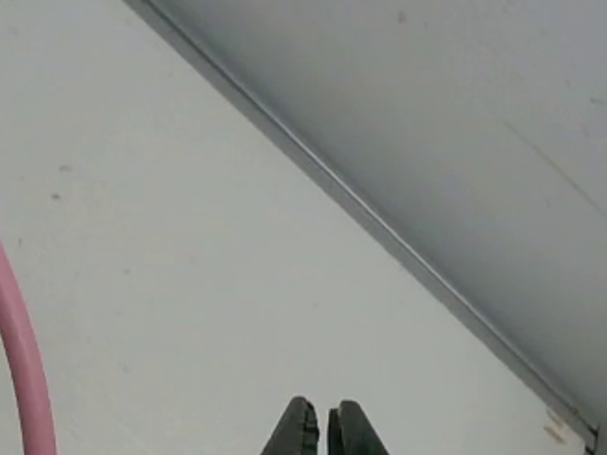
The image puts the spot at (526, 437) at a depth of 69 cm.
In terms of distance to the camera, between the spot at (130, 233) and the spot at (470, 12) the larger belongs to the spot at (470, 12).
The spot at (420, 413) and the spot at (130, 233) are 29 cm apart.
